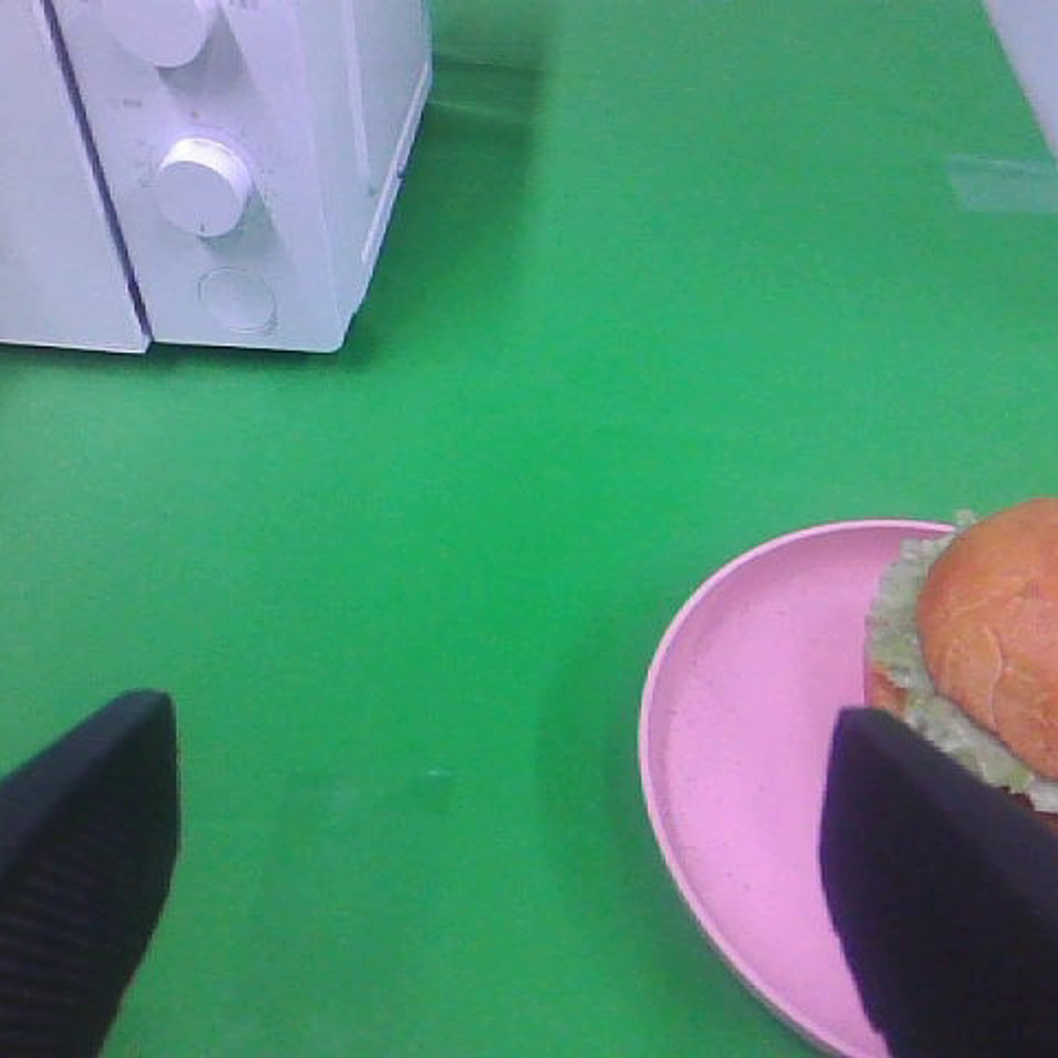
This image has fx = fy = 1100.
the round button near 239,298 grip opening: 3.4cm
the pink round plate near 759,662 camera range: 41.5cm
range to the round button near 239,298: 50.3cm
